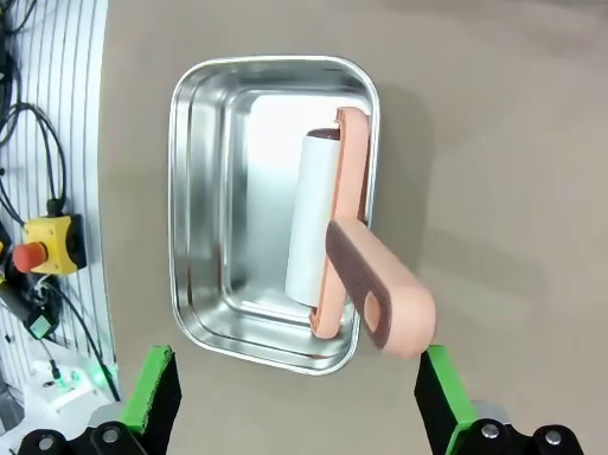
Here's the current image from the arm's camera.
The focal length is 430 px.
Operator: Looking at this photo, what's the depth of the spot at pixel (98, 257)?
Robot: 22.2 in
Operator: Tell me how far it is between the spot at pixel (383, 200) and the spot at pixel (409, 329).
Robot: 6.4 in
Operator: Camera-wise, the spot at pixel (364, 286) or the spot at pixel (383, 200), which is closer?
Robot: The spot at pixel (364, 286)
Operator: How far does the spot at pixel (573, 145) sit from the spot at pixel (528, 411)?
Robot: 7.5 in
